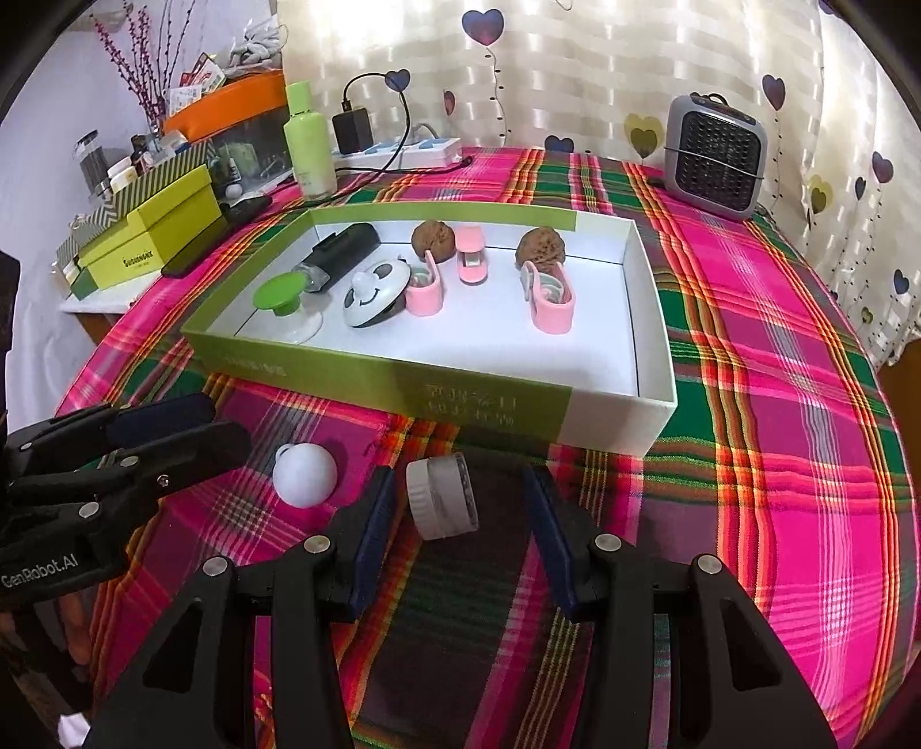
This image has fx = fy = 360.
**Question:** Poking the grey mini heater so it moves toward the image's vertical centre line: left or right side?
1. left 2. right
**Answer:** 2. right

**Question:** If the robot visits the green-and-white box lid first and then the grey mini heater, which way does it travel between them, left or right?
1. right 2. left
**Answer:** 1. right

